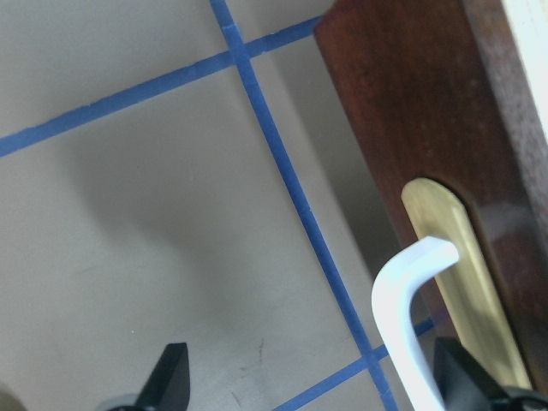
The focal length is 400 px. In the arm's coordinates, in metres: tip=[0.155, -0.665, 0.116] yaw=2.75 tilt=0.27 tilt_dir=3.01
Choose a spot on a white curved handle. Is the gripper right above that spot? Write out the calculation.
White curved handle: at (423, 260)
Spot straight below the gripper: (252, 283)
Offset right in the picture: about 0.028 m
Offset up in the picture: about 0.041 m
Picture right, in the arm's axes = (cos(yaw), sin(yaw)) = (cos(2.75), sin(2.75)) = (-0.924, 0.382)
Picture up, in the arm's axes = (-sin(yaw), cos(yaw)) = (-0.382, -0.924)
Move = offset right * picture right + offset up * picture up = 0.028 * (-0.924, 0.382) + 0.041 * (-0.382, -0.924) = (-0.042, -0.027) m
Goal = tip + move = (0.155, -0.665) + (-0.042, -0.027) = (0.113, -0.692) m
Distance to move = sqrt((-0.042)^2 + (-0.027)^2) = 0.050 m
Lined up (within 0.02 m)? 0.050 >= 0.02, so no
